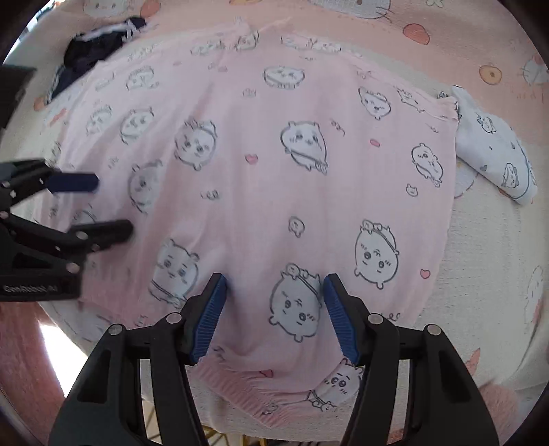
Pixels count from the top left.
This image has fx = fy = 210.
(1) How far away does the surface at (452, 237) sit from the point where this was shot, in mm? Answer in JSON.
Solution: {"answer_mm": 130}
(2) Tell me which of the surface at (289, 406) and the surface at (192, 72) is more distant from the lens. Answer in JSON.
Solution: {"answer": "surface at (192, 72)"}
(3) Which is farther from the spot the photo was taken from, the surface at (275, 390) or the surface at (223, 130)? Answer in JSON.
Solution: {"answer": "surface at (223, 130)"}
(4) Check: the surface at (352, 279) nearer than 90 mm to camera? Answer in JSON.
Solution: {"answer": false}
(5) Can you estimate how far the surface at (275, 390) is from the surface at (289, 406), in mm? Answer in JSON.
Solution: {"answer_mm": 16}
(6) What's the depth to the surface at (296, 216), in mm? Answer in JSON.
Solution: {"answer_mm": 127}
